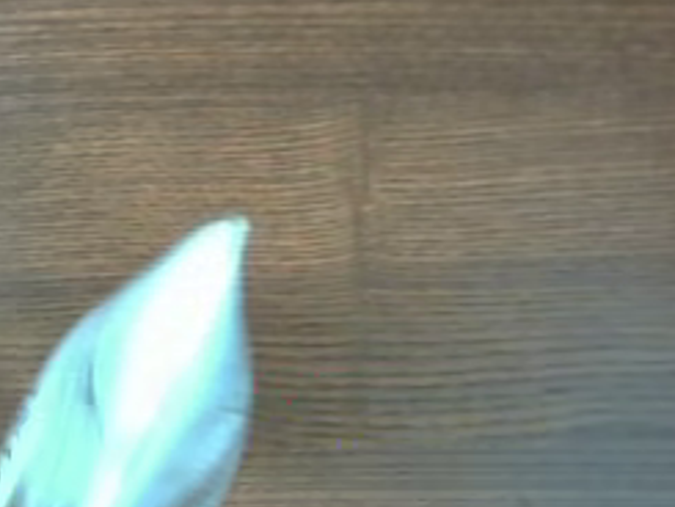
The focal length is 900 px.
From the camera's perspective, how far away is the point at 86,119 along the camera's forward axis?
10.40 inches

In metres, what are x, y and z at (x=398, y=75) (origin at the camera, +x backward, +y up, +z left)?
(-0.278, 0.054, -0.017)

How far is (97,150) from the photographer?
26.5 centimetres

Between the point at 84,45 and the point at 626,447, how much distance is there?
0.668 feet

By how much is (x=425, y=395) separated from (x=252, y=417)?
0.172 ft

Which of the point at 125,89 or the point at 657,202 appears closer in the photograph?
the point at 125,89

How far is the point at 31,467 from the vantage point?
25.5 centimetres

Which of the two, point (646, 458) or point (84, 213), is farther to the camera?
point (646, 458)

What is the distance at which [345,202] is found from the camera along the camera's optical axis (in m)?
0.275

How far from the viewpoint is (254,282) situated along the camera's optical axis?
0.270 metres

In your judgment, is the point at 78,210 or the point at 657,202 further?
the point at 657,202

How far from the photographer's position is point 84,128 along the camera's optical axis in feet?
0.866

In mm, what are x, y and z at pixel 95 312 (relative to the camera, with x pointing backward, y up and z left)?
(-263, -18, 73)

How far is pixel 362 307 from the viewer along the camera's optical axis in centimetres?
27.5

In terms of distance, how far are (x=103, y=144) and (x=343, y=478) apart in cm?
12.4

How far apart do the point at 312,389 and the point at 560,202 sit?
9.4cm

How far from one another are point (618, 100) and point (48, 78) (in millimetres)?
173

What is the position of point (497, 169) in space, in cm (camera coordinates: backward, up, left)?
(-28.1, 2.5, -4.7)

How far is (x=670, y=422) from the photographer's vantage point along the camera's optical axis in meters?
0.287

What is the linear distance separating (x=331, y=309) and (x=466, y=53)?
0.088m

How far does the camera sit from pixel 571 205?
0.284 meters
